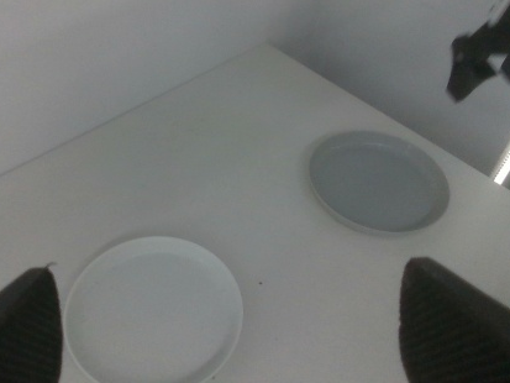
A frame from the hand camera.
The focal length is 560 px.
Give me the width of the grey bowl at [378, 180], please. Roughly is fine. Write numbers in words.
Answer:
eighteen centimetres
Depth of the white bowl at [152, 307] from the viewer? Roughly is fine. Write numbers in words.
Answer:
sixty-one centimetres
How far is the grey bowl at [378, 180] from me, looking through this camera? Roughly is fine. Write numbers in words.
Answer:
seventy-five centimetres
